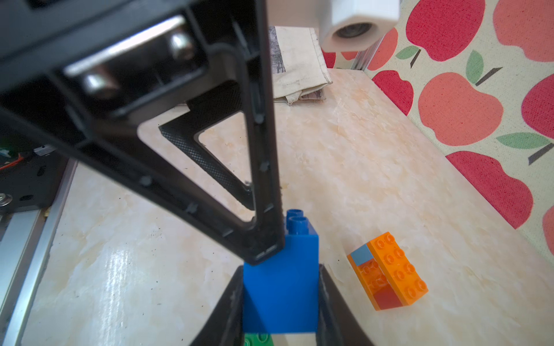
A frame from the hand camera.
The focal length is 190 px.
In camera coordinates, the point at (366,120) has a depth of 49.5 cm.
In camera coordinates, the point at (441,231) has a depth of 33.6 cm.
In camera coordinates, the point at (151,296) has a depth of 19.8 cm.
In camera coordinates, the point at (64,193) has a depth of 23.7 cm.
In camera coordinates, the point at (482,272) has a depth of 30.7 cm.
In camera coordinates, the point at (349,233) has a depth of 29.3 cm.
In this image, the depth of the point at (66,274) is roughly 19.3 cm.
